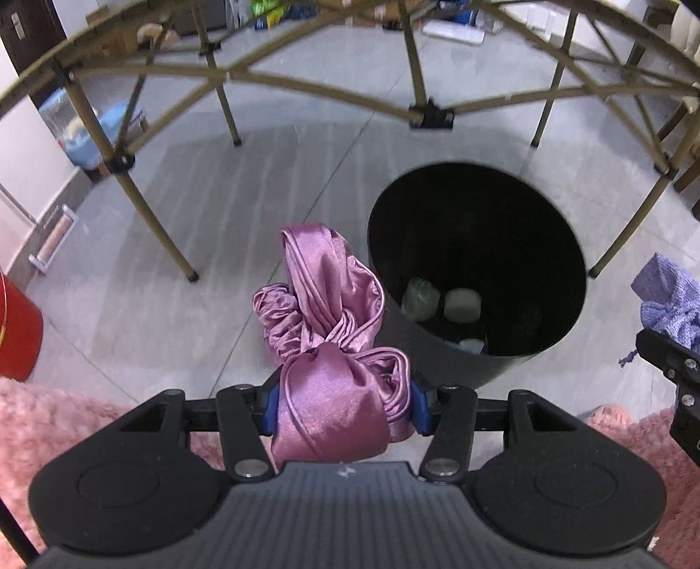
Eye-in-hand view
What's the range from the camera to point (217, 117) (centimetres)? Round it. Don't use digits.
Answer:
Eighty-eight centimetres.
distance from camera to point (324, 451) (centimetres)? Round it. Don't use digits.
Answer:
Ten centimetres.
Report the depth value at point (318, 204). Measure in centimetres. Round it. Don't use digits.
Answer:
Sixty-seven centimetres.
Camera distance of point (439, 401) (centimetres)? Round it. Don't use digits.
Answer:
Ten centimetres.
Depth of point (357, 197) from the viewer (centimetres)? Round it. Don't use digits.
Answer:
Sixty-seven centimetres.
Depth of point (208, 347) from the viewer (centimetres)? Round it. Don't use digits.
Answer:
Fifty-three centimetres.
